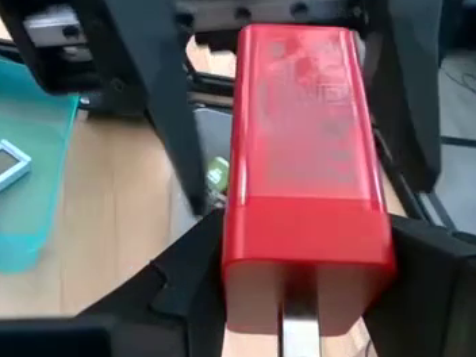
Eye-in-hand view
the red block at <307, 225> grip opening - 26 mm
